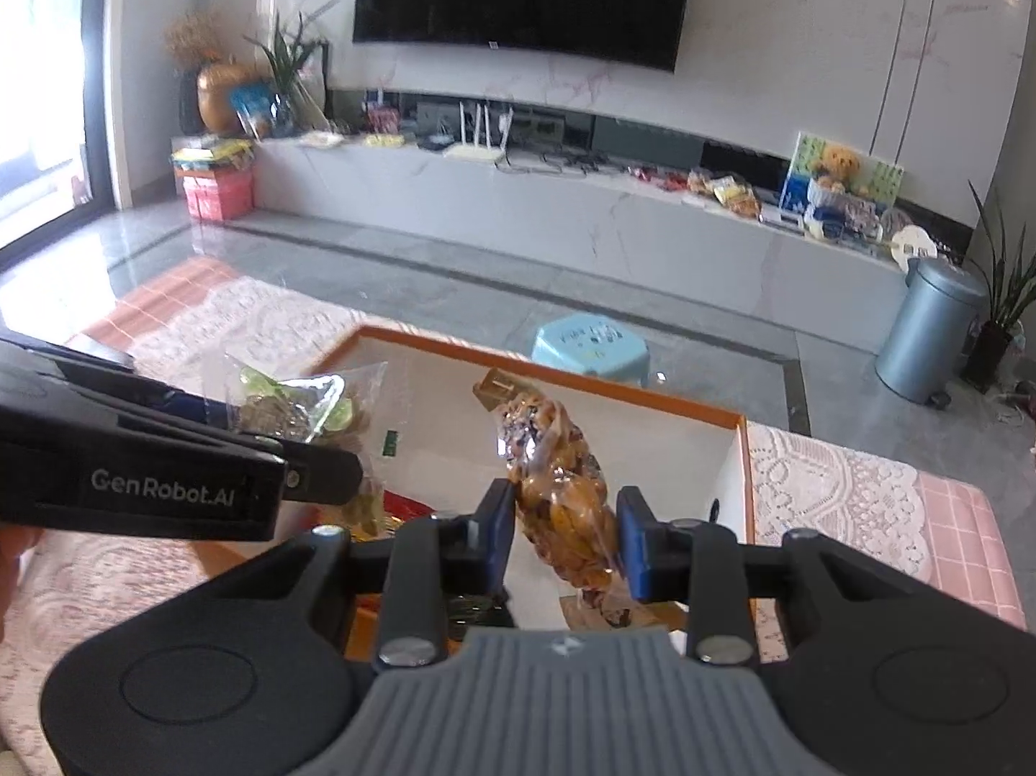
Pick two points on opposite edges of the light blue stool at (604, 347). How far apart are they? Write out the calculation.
Actual span ≈ 24.2 cm
Edge pixels: (537, 334), (649, 356)
Apparent span = √((649 - 537)² + (356 - 334)²) = 114 px
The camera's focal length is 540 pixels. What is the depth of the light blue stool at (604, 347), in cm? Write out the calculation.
Distance = focal length · actual span / apparent span = 540 · 24.2 / 114 = 114.6 cm
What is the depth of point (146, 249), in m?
1.637
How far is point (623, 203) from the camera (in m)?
1.623
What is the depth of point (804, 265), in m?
1.549
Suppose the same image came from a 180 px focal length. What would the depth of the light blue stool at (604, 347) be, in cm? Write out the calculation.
Distance = focal length · actual span / apparent span = 180 · 24.2 / 114 = 38.2 cm
